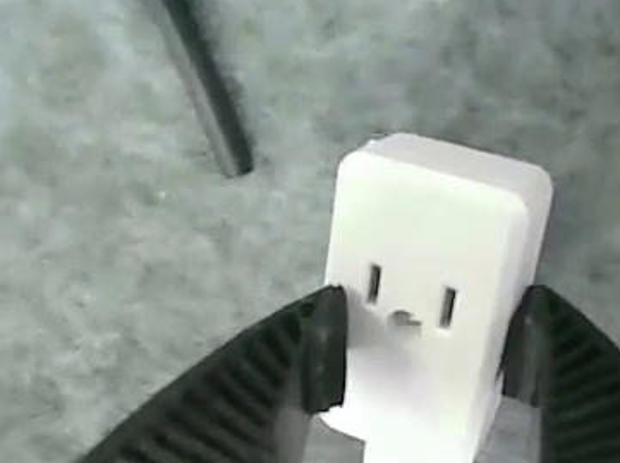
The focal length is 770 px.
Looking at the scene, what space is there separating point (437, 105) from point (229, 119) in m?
0.034

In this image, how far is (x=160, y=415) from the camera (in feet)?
0.324

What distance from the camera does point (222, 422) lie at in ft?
0.322

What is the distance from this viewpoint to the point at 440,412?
0.400 feet

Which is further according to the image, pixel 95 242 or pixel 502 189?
pixel 95 242

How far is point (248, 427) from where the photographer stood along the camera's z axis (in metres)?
0.098

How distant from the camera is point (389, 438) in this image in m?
0.128

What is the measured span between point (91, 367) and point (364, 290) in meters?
0.057

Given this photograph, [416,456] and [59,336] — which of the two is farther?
[59,336]

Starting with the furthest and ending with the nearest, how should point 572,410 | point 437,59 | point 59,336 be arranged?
1. point 59,336
2. point 437,59
3. point 572,410

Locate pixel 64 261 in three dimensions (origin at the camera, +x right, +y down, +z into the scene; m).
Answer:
(-0.042, 0.005, 0.142)

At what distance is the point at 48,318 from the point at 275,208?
0.046 metres

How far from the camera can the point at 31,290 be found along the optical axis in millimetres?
145

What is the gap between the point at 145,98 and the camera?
13.0 cm

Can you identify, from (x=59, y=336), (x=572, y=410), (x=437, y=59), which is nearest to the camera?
(x=572, y=410)

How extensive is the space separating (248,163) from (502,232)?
0.046m

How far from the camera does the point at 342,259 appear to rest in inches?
4.80

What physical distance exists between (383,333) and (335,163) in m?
0.030

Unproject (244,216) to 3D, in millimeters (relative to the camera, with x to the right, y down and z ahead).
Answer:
(-11, -3, 136)

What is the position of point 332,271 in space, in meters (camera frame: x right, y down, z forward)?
(0.004, 0.006, 0.123)

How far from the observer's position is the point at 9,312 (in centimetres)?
14.7

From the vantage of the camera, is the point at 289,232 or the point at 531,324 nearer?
the point at 531,324

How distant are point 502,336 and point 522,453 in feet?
0.134
